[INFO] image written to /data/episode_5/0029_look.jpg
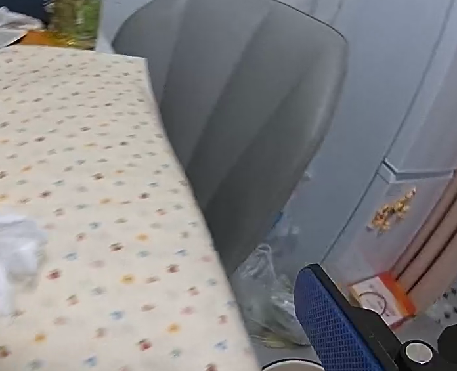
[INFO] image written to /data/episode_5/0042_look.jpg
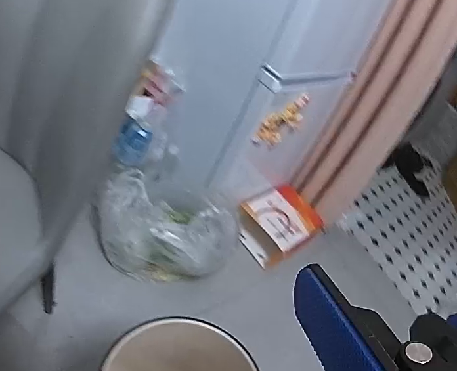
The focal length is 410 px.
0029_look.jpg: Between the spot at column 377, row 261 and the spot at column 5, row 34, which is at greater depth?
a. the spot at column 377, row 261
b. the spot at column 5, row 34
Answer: a
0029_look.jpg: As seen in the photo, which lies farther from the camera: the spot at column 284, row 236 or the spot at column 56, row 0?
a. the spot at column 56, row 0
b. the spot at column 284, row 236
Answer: b
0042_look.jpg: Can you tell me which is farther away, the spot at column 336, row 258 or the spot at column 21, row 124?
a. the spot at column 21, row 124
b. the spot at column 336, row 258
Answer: b
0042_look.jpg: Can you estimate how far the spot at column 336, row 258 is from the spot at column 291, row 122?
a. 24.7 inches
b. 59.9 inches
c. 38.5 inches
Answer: a
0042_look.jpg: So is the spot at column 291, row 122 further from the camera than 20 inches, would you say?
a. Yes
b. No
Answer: a
